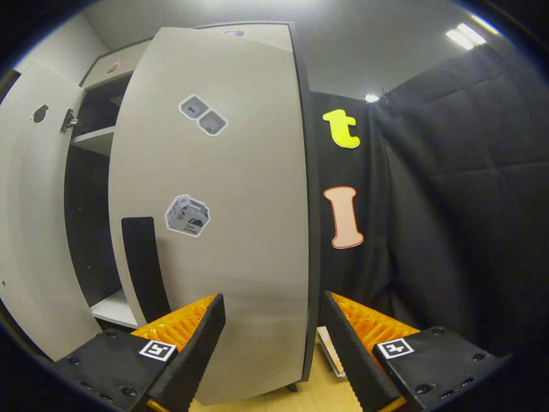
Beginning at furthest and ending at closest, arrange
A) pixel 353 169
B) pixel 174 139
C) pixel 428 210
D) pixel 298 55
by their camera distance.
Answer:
pixel 353 169 → pixel 428 210 → pixel 298 55 → pixel 174 139

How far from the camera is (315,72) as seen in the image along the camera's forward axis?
3.377 feet

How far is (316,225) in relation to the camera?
29.8 centimetres

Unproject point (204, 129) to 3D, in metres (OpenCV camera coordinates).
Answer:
(-0.096, -0.119, 0.255)

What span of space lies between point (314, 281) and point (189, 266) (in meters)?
0.19

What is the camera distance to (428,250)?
711 mm

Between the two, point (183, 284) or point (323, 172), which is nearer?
point (183, 284)

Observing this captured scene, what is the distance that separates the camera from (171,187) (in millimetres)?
248

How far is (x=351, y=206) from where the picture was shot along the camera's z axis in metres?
0.95

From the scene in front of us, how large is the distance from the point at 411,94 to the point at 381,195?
0.67 m

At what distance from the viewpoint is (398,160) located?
0.93 m

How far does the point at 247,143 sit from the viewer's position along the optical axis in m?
0.27

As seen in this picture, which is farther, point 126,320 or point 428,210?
point 428,210

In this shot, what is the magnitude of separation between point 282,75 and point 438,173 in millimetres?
802

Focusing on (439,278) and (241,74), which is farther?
(439,278)

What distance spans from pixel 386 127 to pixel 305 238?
109.3cm

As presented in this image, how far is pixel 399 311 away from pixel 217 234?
104.4 cm

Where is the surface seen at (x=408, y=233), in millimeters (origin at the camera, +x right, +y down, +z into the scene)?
(643, 145, 837)

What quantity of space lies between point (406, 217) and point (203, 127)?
3.203 ft

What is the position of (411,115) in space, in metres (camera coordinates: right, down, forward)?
(0.702, -0.528, 0.793)

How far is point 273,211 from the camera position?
0.28 metres

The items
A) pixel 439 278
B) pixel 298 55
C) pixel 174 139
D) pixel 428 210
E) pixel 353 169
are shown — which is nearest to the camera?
pixel 174 139

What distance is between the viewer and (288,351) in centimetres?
29.6
